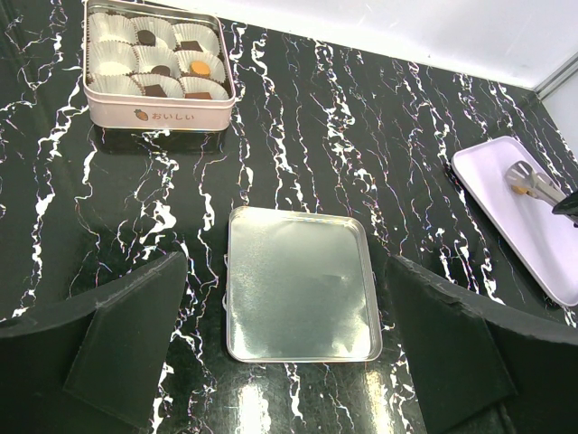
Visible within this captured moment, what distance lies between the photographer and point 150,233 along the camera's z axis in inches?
15.84

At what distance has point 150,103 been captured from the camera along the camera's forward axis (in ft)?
1.408

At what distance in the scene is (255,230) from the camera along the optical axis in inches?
17.50

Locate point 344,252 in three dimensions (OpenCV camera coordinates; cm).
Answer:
(7.2, 4.3, 47.0)

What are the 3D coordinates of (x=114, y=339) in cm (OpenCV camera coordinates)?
(-4.5, 3.0, 8.9)

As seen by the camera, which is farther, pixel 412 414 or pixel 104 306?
pixel 412 414

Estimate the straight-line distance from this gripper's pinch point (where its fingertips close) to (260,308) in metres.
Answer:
0.264

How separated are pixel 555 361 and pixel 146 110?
470 mm

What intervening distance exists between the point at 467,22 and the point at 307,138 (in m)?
0.474

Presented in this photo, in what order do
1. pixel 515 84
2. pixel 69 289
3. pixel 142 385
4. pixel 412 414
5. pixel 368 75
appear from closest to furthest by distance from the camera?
pixel 142 385 → pixel 69 289 → pixel 412 414 → pixel 368 75 → pixel 515 84

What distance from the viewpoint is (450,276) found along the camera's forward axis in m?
0.510

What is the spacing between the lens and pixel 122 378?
94mm

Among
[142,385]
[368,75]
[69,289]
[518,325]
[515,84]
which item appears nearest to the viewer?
[518,325]

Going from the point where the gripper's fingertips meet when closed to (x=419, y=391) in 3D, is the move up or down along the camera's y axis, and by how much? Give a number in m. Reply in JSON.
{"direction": "down", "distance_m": 0.037}

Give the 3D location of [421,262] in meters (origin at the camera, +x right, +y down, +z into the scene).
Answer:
(0.188, 0.061, 0.505)

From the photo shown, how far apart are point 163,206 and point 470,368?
39.6 centimetres

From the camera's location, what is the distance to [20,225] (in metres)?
0.363

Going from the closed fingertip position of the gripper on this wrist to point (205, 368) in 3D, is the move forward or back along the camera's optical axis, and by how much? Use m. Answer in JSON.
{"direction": "forward", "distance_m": 0.205}

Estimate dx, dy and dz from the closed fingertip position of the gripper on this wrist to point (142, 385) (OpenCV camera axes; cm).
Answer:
(-4.4, 3.1, -4.2)

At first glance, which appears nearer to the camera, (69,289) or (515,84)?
(69,289)

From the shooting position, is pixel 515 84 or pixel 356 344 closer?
pixel 356 344

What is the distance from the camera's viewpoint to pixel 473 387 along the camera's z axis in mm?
81

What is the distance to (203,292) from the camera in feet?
1.279

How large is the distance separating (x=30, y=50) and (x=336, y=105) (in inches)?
17.87

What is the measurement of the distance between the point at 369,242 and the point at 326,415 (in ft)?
0.741

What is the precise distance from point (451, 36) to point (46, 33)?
0.745 meters

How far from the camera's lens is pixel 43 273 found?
0.349m
